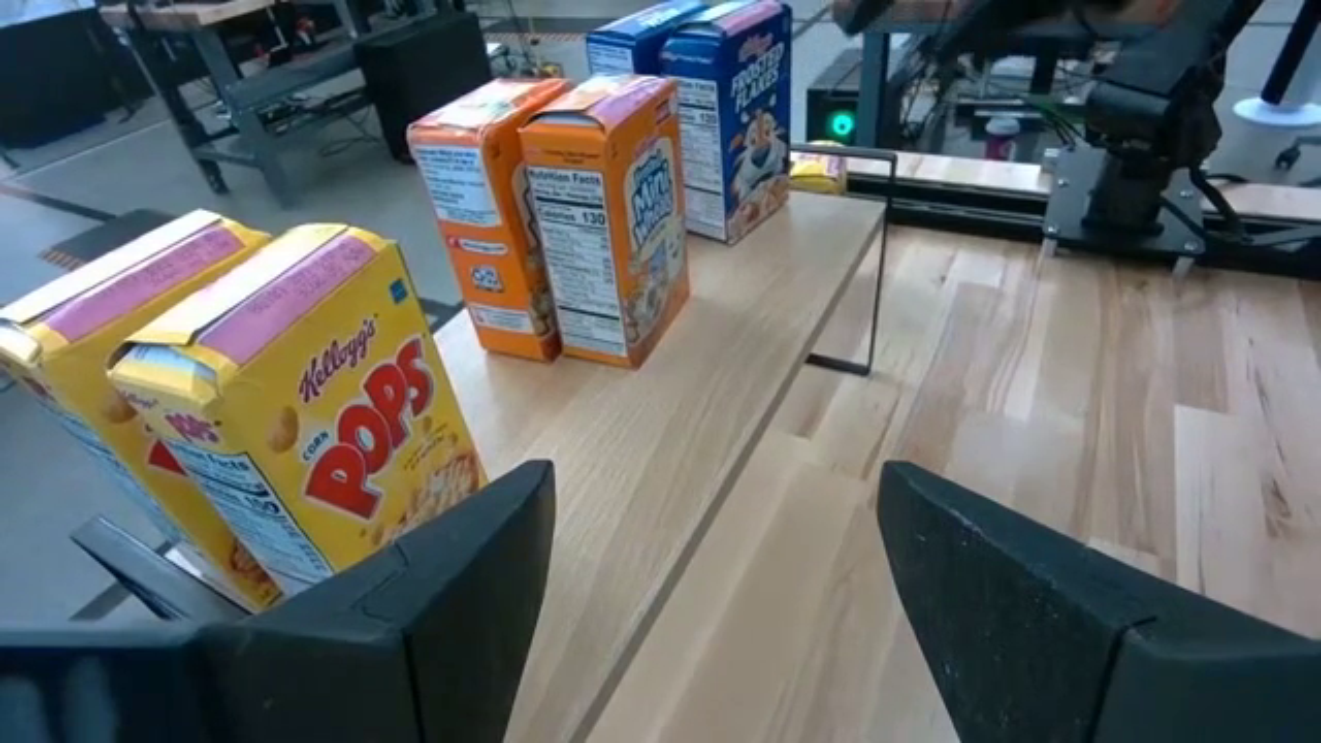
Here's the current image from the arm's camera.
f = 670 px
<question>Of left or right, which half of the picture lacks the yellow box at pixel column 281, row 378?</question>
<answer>Right</answer>
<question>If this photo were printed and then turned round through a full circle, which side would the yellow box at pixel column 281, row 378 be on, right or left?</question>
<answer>Left</answer>
